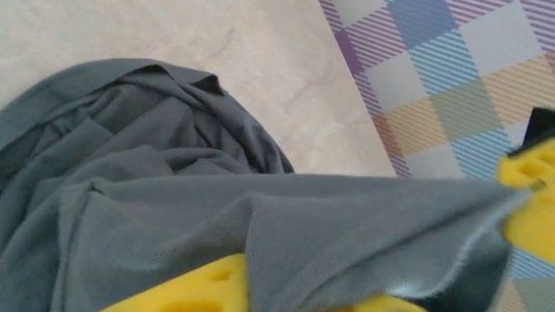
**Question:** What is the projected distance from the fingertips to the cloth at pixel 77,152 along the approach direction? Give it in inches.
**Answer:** 8.0 inches

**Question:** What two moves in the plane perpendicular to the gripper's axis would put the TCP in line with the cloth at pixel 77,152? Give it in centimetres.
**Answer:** 13.7 centimetres to the left, then 8.5 centimetres down

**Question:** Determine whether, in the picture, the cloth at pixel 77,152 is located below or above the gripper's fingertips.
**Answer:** above

